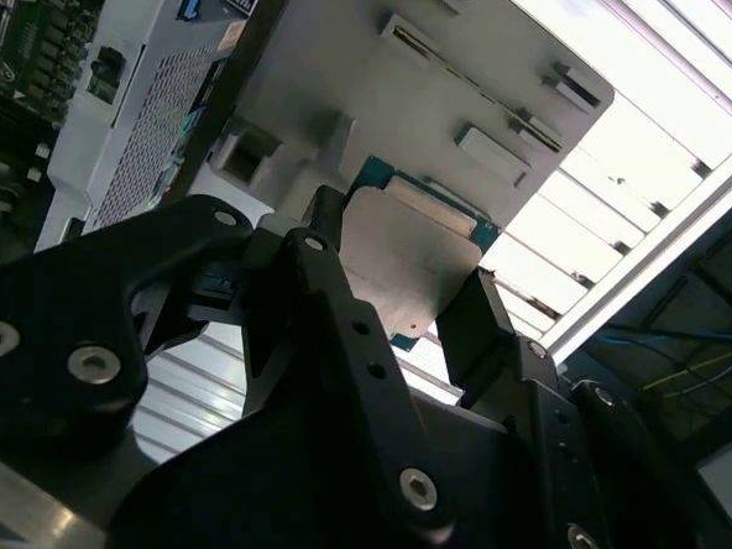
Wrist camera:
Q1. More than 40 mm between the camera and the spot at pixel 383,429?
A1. Yes

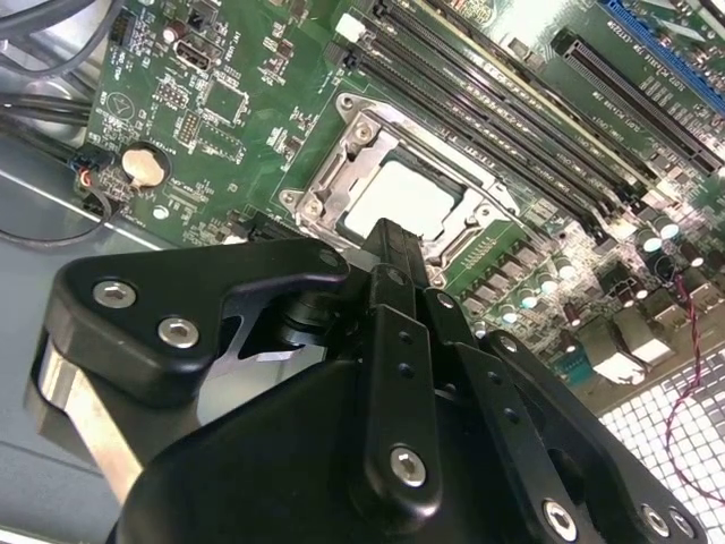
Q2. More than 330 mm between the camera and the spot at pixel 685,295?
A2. No

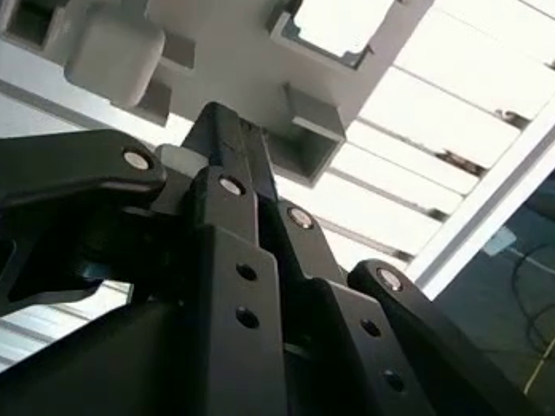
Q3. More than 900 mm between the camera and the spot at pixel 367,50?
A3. No

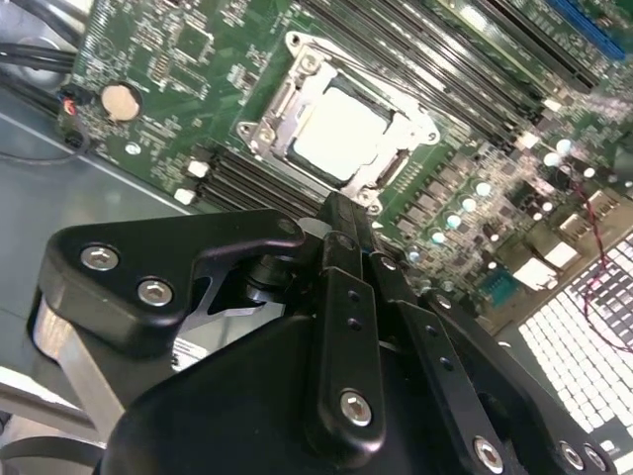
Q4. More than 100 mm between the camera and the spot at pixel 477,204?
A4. Yes

